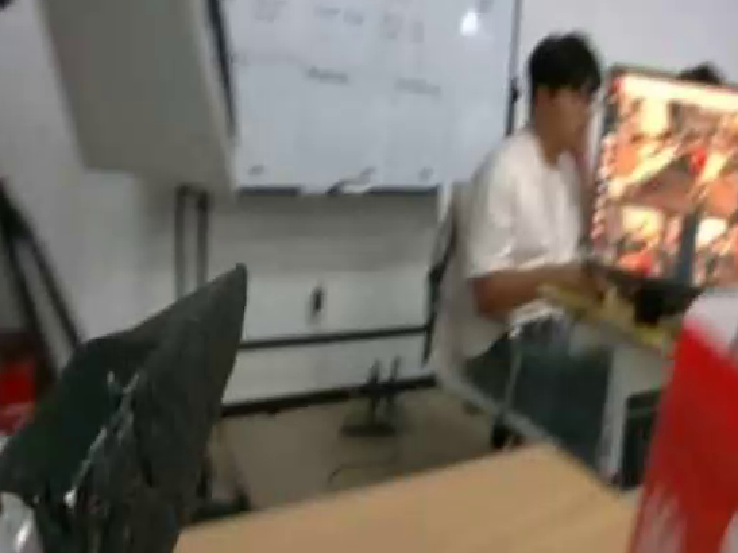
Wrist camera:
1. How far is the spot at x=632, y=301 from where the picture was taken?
1752 millimeters
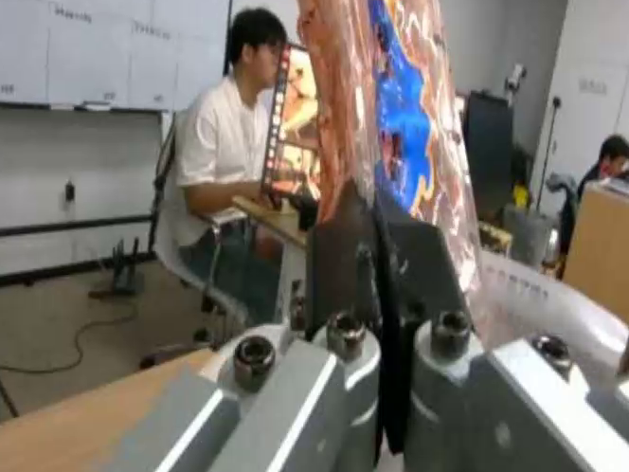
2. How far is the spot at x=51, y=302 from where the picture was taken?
2621 millimeters
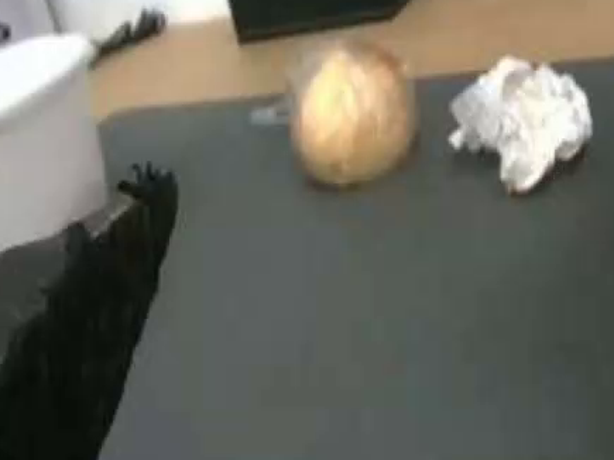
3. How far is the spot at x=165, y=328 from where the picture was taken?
385 millimeters
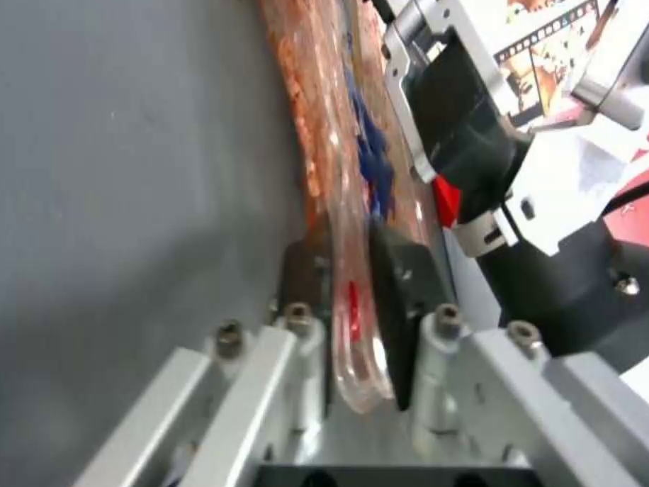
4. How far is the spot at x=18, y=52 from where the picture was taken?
87 millimeters
